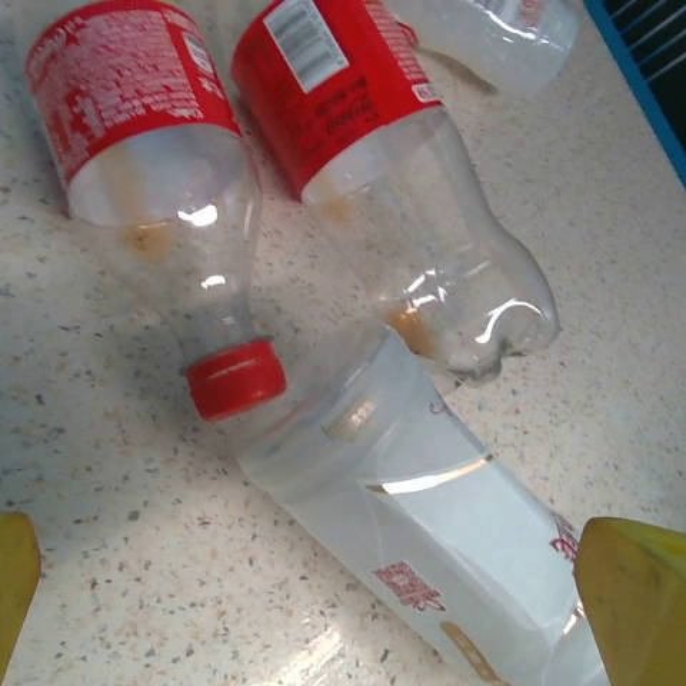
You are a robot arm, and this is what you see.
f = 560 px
jaw tips to the red label located at 120,70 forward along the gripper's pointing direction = 11.2 cm
end effector line-up move for the red label located at 120,70 = left: 5.5 cm; up: 7.0 cm
required lateral move for the white-labelled bottle located at 362,450 = right
lateral correction for the red cap = left
remaining TCP advance to the red cap = 7.2 cm
